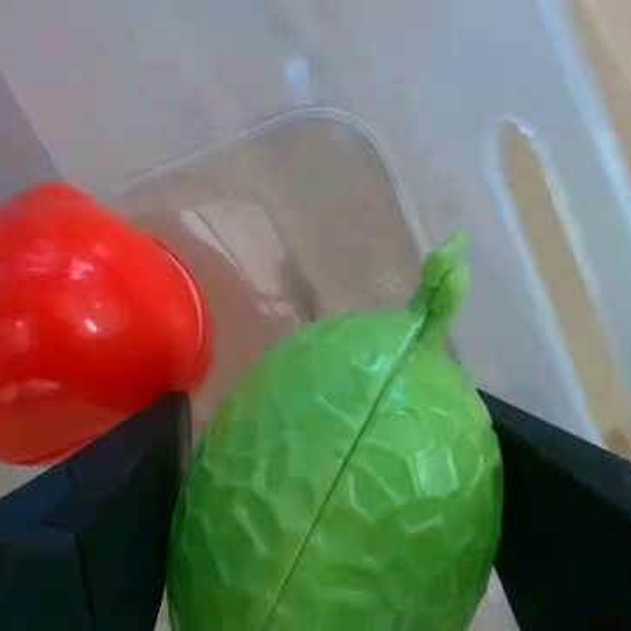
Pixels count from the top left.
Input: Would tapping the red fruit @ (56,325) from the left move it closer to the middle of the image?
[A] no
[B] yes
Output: B
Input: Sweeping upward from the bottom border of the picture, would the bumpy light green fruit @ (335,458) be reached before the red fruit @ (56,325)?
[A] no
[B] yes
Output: B
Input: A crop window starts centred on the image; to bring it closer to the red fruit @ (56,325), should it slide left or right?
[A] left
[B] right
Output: A
